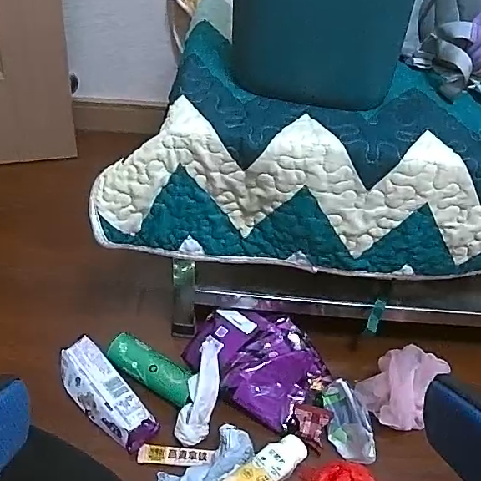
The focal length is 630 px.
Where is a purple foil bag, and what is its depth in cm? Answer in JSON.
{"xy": [268, 367], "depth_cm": 85.4}
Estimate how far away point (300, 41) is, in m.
0.673
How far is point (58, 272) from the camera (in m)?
1.021
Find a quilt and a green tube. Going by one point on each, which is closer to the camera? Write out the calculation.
Quilt: at (367, 193), depth ≈ 70.8 cm
Green tube: at (150, 367), depth ≈ 86.0 cm
Compare the depths: 70.8 < 86.0
Closer: quilt
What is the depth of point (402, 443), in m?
0.843
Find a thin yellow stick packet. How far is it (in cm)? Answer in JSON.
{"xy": [180, 455], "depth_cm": 79.1}
